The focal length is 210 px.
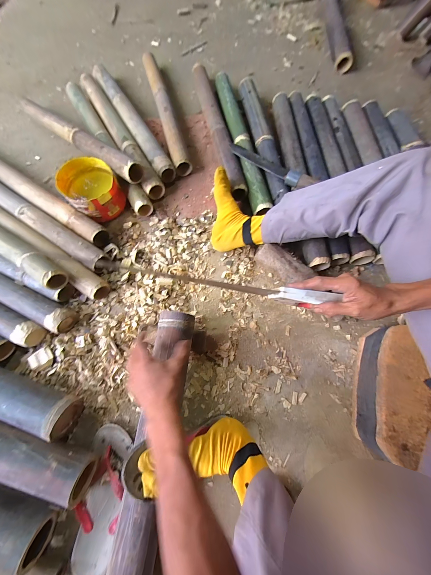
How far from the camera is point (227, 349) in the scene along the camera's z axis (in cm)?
51.1

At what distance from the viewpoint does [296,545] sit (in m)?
0.23

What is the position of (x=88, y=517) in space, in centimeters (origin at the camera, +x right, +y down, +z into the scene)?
(-23.8, 43.3, 39.2)

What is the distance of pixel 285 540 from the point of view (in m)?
0.24

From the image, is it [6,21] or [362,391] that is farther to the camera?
[6,21]

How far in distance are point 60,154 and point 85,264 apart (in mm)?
473

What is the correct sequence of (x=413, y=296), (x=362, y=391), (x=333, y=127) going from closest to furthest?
1. (x=413, y=296)
2. (x=362, y=391)
3. (x=333, y=127)

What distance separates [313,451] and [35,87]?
1.57 metres

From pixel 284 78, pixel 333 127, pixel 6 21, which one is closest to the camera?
pixel 333 127

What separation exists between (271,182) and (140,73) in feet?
2.63

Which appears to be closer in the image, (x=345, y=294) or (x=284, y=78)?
(x=345, y=294)

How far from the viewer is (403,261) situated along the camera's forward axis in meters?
0.36

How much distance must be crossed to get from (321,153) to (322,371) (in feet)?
2.04

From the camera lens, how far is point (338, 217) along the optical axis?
0.42 m

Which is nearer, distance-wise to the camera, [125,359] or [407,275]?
[407,275]

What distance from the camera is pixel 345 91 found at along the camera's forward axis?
30.95 inches

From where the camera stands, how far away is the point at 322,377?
1.617 feet

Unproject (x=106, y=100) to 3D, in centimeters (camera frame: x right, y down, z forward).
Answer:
(-38.0, -65.2, 72.6)

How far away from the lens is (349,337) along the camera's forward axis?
0.52m

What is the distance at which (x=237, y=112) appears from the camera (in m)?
0.70

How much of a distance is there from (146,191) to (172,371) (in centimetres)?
51.9

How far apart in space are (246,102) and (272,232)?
0.54m

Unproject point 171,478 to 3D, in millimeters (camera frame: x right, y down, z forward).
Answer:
(-47, 203, 222)
